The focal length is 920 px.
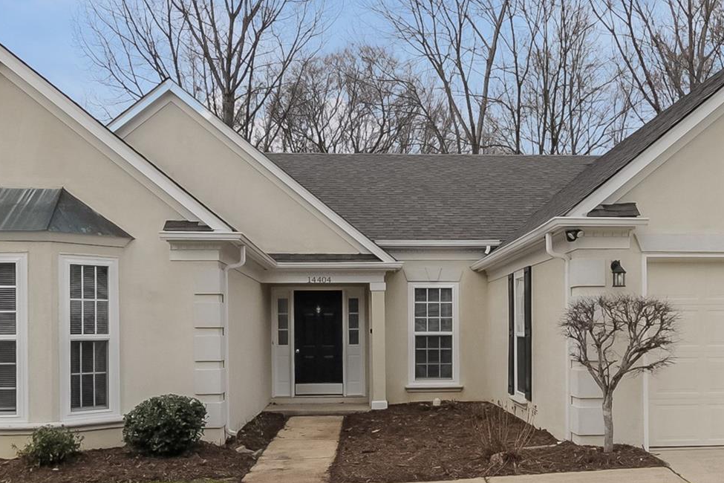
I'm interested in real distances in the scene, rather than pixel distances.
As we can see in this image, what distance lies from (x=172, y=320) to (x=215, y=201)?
4965 mm

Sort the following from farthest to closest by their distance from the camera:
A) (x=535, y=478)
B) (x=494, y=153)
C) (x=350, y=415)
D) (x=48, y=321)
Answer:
(x=494, y=153), (x=350, y=415), (x=48, y=321), (x=535, y=478)

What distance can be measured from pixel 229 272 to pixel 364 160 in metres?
8.73

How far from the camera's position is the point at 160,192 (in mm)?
11902

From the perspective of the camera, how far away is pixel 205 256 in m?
11.9

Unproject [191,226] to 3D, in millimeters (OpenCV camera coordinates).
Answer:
(-2120, -216, 11836)

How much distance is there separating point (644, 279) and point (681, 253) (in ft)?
1.80

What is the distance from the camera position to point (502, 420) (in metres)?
14.0

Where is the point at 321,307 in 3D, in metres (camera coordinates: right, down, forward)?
(-0.73, 1.21, 17.69)

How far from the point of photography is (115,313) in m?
11.8

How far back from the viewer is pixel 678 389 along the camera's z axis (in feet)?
35.8

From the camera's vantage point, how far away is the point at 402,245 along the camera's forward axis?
57.1ft

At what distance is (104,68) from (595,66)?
644 inches

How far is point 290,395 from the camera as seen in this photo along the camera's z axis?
17.6 meters

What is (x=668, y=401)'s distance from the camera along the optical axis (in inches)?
429

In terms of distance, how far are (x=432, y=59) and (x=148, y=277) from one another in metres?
21.3

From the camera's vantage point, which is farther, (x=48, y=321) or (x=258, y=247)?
(x=258, y=247)

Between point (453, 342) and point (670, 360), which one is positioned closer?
point (670, 360)

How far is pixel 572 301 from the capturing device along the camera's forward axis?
10727 millimetres

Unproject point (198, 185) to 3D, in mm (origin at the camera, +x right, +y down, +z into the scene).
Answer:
(-2857, -1024, 16586)

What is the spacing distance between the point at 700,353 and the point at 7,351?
8.17 m

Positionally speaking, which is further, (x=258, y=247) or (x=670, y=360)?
(x=258, y=247)

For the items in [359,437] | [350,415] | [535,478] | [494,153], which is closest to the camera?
[535,478]
